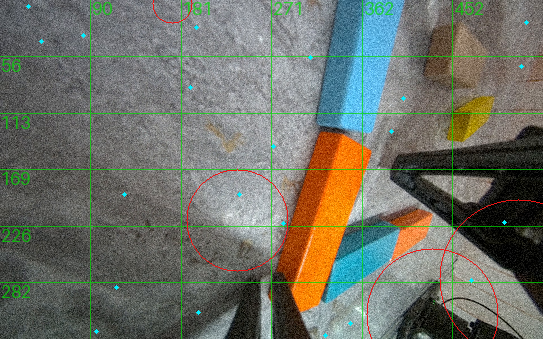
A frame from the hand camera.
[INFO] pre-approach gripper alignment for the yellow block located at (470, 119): 207mm to the right, then 47mm up
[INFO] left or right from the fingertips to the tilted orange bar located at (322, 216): Right
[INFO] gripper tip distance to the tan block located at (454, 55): 183mm
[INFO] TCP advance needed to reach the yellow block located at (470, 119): 132mm
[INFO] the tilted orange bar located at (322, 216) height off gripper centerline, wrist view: 30mm up
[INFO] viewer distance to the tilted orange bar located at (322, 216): 90mm
